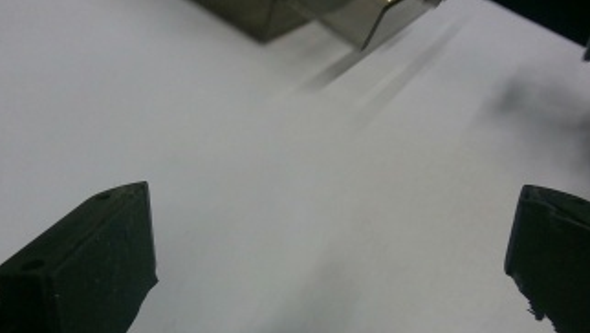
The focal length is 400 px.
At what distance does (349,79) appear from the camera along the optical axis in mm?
290

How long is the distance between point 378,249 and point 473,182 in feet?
0.308

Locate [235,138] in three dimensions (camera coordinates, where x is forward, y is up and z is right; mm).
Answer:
(219, 15, -33)

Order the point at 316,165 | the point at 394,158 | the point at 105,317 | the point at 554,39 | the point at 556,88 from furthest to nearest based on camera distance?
the point at 554,39 > the point at 556,88 > the point at 394,158 > the point at 316,165 > the point at 105,317

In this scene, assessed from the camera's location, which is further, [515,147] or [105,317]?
[515,147]

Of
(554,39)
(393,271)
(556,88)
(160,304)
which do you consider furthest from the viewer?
(554,39)

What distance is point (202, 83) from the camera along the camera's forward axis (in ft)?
0.801

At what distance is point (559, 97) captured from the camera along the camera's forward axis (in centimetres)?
35.9

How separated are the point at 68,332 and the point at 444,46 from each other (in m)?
0.379

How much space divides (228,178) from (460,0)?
39.8 centimetres

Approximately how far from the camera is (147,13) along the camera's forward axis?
0.924 feet

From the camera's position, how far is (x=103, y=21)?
0.263 meters

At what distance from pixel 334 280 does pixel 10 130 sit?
0.165m

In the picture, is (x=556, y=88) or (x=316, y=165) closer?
(x=316, y=165)

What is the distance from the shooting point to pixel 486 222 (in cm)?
22.4

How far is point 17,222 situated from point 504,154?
0.931ft

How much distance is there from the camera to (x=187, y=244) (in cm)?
16.7

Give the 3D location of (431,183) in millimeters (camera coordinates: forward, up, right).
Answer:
(235, -10, 81)

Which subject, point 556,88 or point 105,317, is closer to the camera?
point 105,317

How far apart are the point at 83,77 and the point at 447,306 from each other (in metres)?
0.223

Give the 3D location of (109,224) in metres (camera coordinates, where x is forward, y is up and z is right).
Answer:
(0.073, -0.011, -0.035)

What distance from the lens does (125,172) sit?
185 mm

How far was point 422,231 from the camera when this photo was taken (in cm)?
20.7
